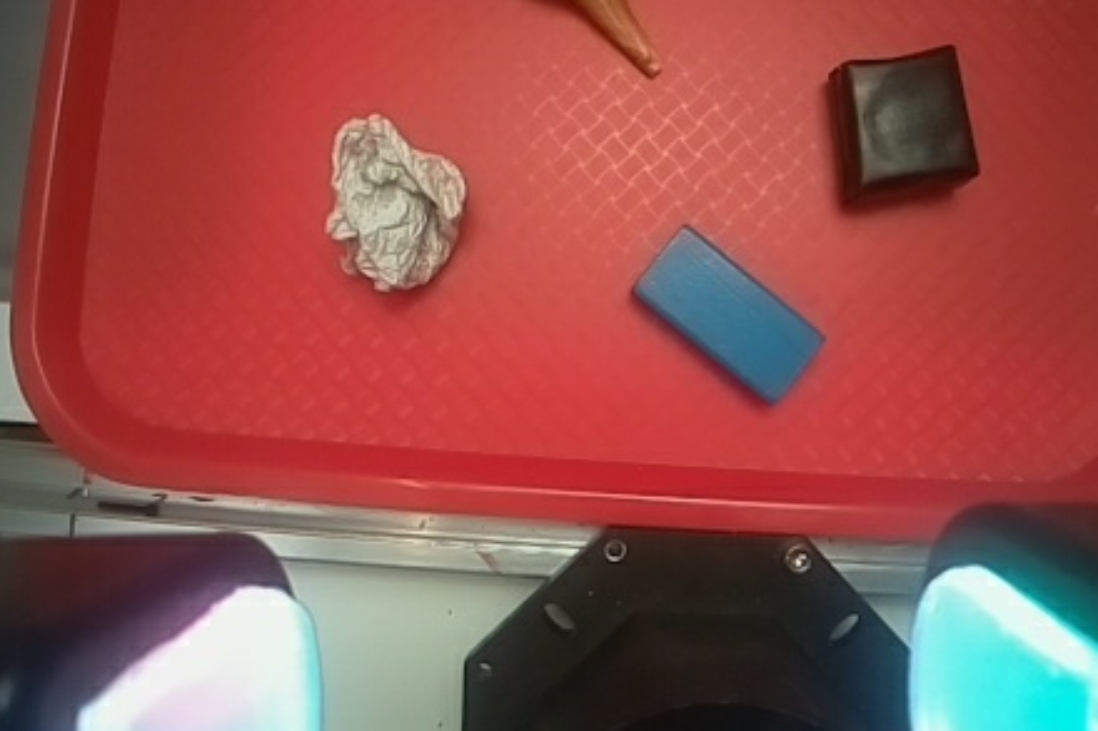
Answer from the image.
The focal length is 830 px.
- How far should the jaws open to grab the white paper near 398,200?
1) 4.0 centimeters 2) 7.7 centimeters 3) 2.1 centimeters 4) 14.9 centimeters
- 1
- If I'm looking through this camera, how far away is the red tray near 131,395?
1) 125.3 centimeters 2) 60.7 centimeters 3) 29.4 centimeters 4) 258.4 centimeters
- 3
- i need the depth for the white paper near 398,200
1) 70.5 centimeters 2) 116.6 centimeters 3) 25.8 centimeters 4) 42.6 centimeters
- 3
